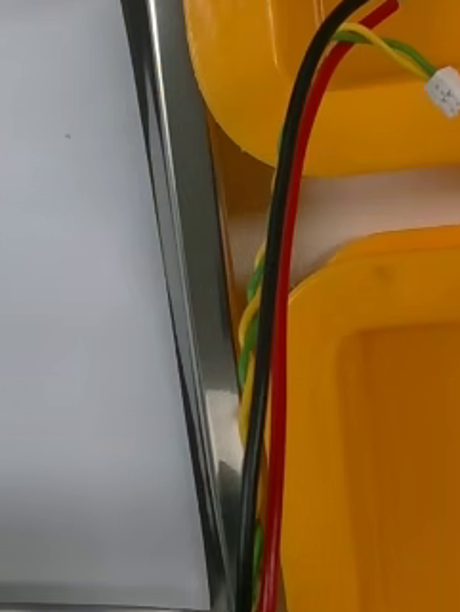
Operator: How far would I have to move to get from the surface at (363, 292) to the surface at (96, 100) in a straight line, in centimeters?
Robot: 10.6 cm.
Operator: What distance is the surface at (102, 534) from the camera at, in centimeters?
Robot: 25.1 cm.
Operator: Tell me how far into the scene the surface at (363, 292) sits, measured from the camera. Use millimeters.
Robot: 149 mm.
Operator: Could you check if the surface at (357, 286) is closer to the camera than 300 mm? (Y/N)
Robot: Y.
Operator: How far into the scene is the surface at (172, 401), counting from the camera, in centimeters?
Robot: 23.4 cm.
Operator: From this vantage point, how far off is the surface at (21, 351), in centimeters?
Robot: 23.9 cm.
